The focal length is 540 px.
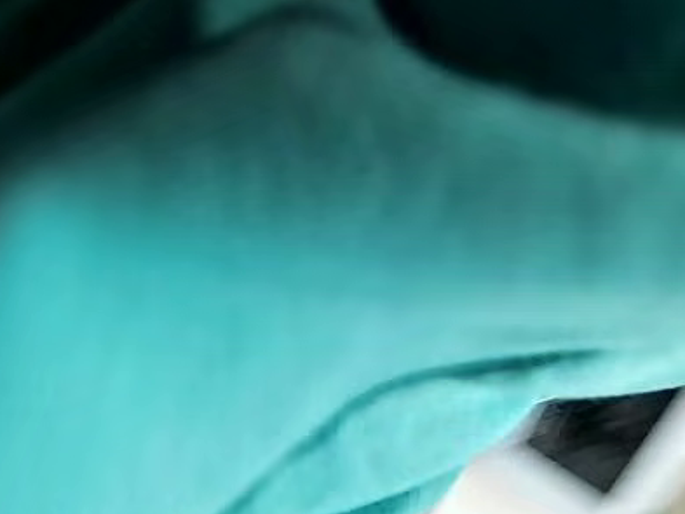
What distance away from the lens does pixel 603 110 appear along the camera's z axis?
5.5 cm

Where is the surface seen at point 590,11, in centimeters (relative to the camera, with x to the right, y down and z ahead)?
(2.8, -2.7, 5.8)

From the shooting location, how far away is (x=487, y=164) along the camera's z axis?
0.178 ft

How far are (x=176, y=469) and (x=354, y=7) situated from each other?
0.187 ft

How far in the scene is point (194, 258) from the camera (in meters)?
0.058

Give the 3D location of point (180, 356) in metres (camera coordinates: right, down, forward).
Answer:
(-0.017, 0.011, 0.061)

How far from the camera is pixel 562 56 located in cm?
5.8

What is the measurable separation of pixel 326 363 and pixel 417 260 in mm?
17

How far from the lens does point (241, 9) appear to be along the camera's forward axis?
0.208 feet

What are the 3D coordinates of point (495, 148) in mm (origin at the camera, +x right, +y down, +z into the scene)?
(16, -11, 54)

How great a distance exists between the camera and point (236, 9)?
6.3 cm

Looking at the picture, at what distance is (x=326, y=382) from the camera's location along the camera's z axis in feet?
0.212

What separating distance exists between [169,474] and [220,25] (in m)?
0.052

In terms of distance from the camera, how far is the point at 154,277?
58mm

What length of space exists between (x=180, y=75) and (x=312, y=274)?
2.5 cm

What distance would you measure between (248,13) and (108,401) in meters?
0.045

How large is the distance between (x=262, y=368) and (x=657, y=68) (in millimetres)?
55

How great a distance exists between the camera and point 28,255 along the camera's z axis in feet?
0.183
